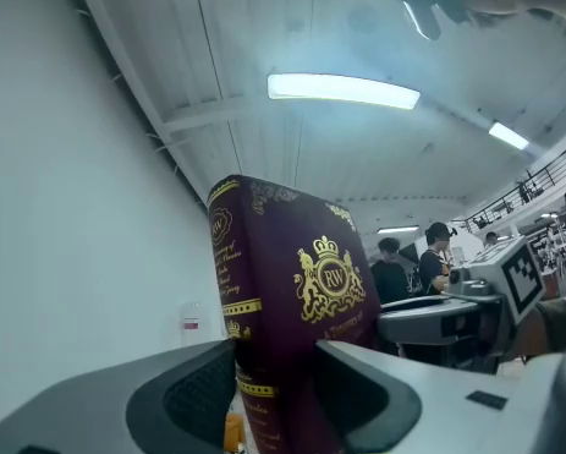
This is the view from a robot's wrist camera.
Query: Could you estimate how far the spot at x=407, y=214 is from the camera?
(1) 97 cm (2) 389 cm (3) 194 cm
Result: (2)
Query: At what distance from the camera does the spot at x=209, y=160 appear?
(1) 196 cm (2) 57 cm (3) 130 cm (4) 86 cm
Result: (1)
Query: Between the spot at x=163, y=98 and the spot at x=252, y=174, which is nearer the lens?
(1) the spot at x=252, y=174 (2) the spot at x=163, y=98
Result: (2)
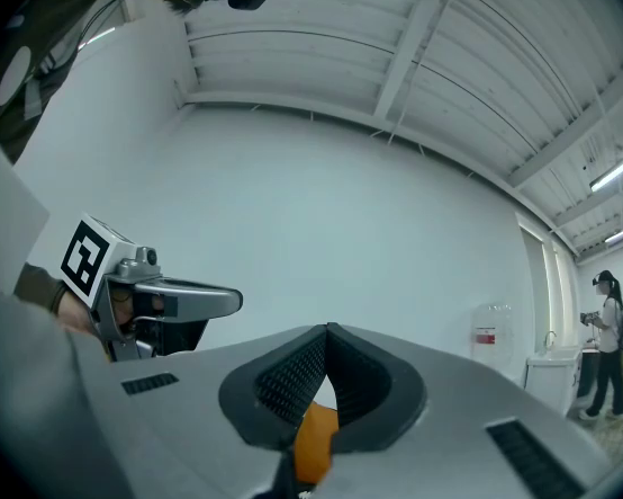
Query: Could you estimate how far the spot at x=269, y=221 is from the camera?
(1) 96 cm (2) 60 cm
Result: (1)
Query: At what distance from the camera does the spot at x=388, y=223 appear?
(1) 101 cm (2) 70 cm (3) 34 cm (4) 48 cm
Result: (1)
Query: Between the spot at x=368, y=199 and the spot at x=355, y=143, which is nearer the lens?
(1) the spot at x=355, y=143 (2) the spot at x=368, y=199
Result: (2)
